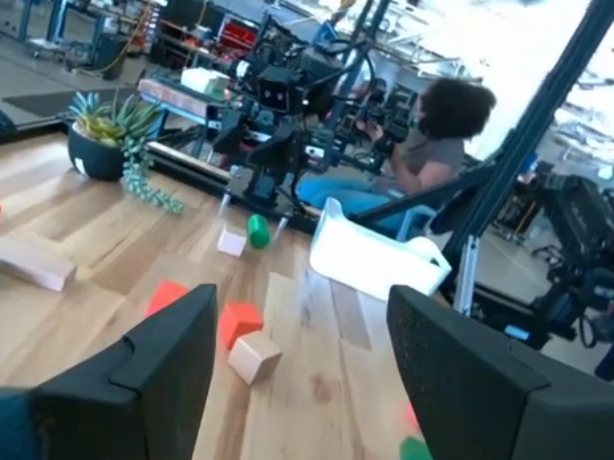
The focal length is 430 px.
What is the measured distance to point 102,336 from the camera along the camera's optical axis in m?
0.332

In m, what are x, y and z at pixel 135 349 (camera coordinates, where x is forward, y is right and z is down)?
(0.068, -0.028, 0.019)

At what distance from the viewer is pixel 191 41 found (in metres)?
3.902

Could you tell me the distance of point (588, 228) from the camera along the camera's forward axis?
0.833m

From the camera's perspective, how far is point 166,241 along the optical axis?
1.710ft

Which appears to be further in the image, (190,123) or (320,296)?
(190,123)

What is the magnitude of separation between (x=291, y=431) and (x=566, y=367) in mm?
300

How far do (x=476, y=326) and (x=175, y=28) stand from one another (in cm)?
448.0

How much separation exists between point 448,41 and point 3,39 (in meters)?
4.871

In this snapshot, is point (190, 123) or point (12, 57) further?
point (12, 57)

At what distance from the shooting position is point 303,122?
0.610 metres

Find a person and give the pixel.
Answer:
[427, 135]

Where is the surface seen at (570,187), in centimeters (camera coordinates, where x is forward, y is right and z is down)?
(92.2, 53.9, -8.7)

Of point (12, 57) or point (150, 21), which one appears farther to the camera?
point (12, 57)

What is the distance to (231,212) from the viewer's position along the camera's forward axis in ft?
2.330

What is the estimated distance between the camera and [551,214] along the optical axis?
94.0 centimetres

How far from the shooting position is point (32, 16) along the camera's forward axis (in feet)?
14.107

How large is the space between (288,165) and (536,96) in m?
0.451
